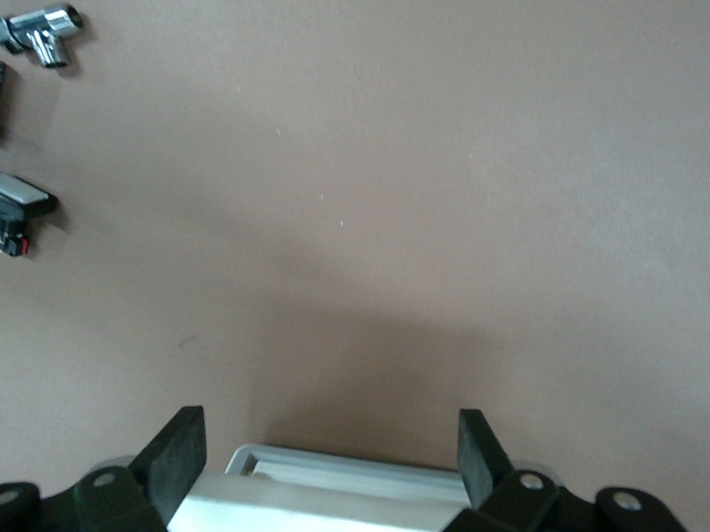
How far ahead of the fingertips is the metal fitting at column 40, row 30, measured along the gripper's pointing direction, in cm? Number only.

16.4

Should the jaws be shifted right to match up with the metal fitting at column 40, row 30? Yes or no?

no

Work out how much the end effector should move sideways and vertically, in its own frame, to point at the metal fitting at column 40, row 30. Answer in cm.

left by 22.0 / up by 22.2

